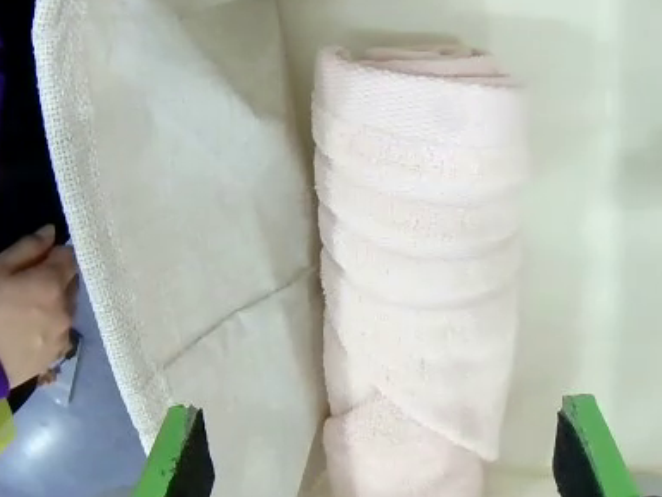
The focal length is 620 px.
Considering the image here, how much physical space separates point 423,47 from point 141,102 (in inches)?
4.74

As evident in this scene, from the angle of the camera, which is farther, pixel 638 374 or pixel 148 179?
pixel 638 374

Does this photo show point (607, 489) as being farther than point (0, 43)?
No

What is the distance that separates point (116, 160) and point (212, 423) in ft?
0.318

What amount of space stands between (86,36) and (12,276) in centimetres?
30.3

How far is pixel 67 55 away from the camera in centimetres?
14.2

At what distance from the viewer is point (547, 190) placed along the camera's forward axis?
245mm

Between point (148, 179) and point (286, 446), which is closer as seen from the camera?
point (148, 179)

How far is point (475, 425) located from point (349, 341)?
6.0 centimetres

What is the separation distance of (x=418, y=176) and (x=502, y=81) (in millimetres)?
41

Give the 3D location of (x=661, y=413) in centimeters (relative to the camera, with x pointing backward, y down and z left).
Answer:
(-26.5, 8.1, -15.9)

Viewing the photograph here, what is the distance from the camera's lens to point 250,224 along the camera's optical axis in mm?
222

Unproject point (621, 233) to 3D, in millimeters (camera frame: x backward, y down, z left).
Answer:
(-240, -6, -121)

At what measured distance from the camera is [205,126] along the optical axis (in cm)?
19.6

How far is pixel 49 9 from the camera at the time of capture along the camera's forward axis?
135 mm

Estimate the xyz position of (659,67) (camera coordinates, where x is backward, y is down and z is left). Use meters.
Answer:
(-0.209, -0.070, -0.125)

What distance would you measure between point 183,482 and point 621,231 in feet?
0.664

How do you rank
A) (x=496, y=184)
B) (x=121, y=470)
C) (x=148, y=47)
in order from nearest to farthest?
(x=148, y=47)
(x=496, y=184)
(x=121, y=470)

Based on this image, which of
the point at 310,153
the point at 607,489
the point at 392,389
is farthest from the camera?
the point at 310,153

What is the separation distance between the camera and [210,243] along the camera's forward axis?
0.666 feet

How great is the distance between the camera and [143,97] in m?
0.168

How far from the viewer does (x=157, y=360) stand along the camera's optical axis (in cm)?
18.1

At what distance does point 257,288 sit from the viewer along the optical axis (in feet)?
0.749
